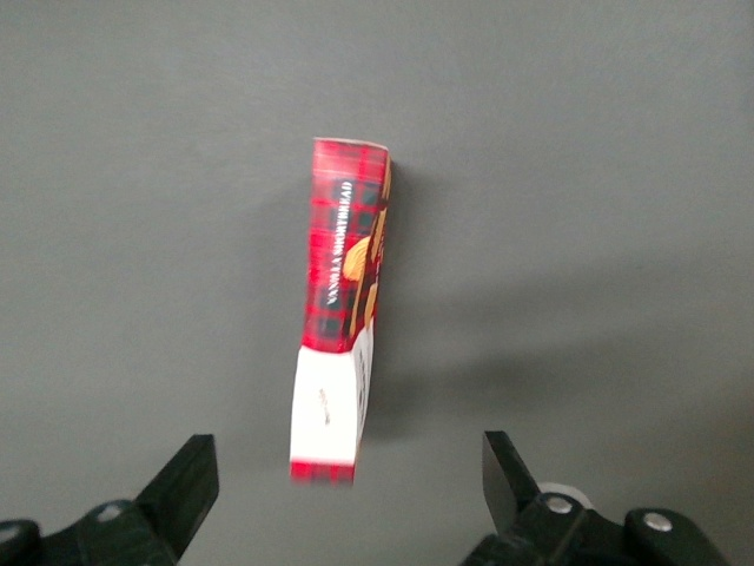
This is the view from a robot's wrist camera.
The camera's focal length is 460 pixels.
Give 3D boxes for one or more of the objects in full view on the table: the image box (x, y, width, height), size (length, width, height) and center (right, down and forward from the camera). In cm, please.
red shortbread box: [290, 138, 101, 344]; [20.4, 4.5, 10.8]; [-2.2, 1.5, 31.5] cm

